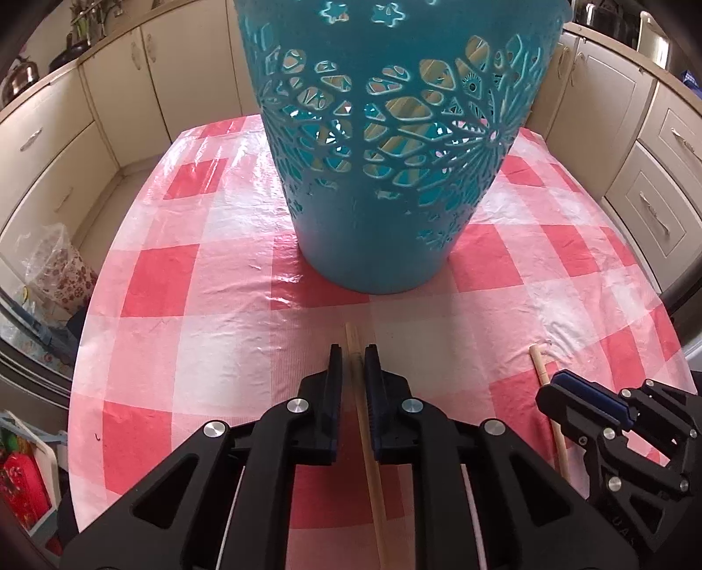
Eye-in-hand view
- Point to any counter. Not visible? Then just say "missing".
- (x=184, y=281)
- what depth is the spot at (x=335, y=499) at
- 0.091 metres
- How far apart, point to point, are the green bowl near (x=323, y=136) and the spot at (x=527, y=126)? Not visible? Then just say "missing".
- missing
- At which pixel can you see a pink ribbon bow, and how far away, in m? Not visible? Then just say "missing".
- missing
- How much more remote from the camera is the spot at (x=270, y=348) than the teal cut-out basket near (x=386, y=176)? Not visible? Then just say "missing".
- 0.050 metres
